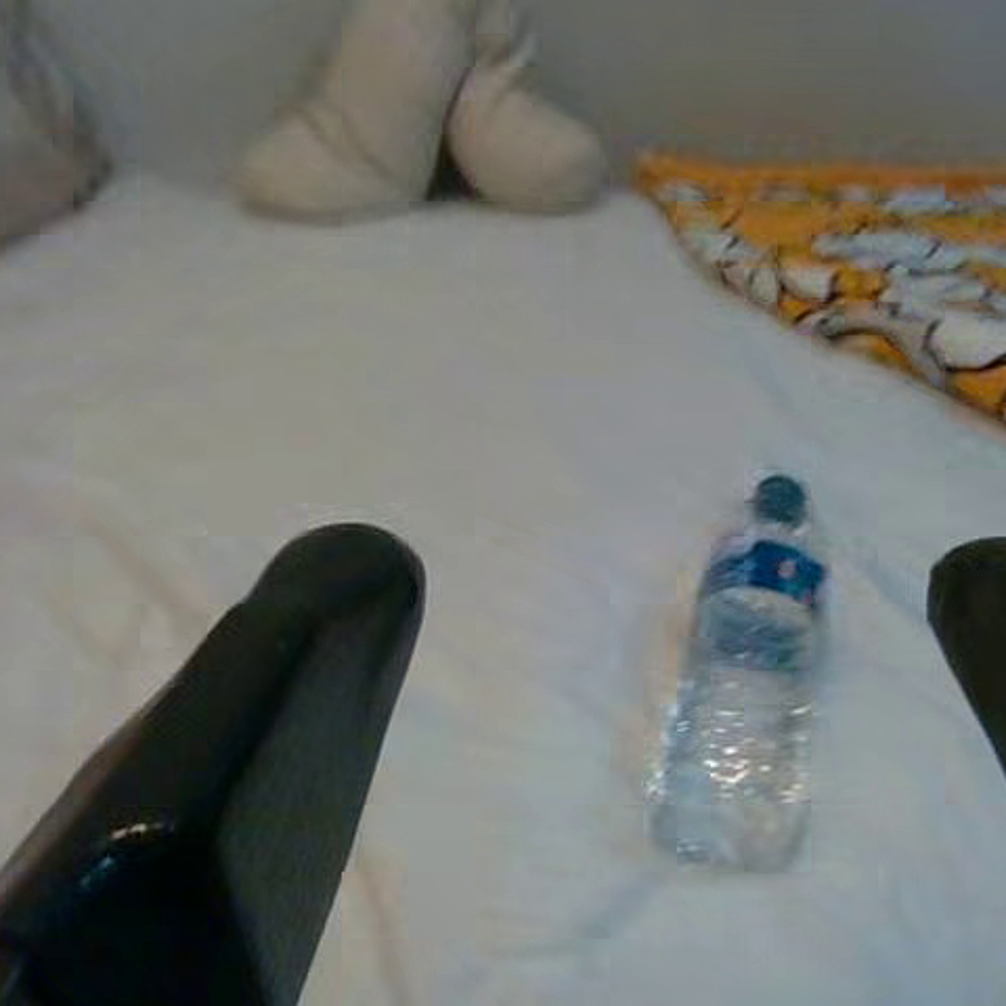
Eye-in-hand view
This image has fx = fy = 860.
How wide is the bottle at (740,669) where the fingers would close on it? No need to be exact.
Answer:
61 mm
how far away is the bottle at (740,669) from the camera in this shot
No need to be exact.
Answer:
391 mm
